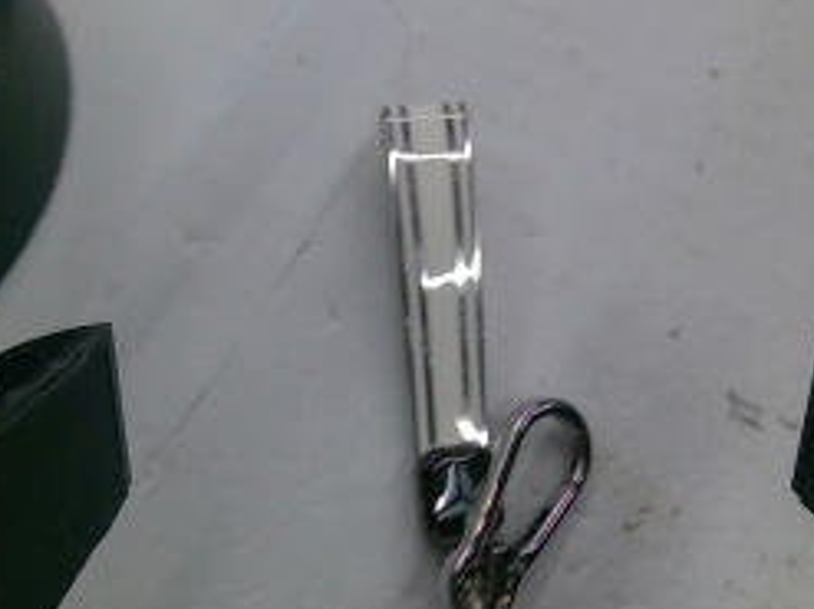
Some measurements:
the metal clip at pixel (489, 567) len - 4.5 cm
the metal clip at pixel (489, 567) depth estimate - 13.2 cm
